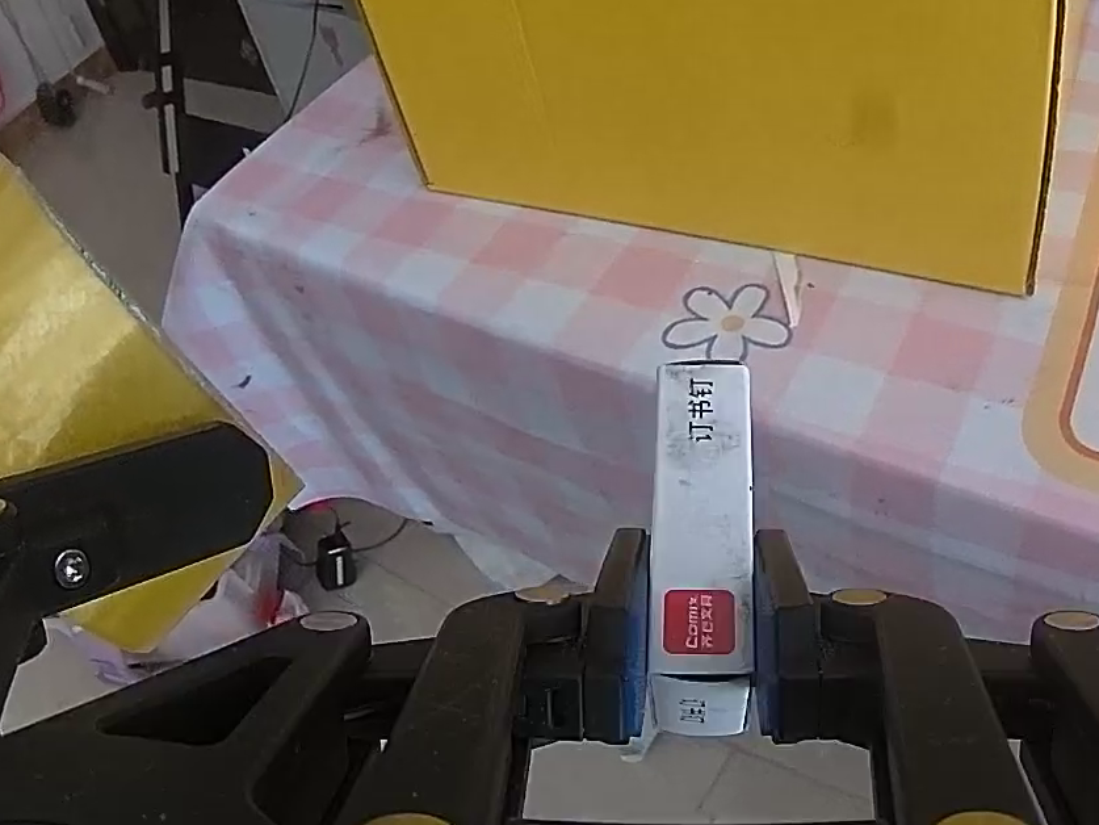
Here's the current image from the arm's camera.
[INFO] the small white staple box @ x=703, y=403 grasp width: 1.4 cm
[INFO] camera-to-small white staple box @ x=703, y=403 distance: 14.6 cm
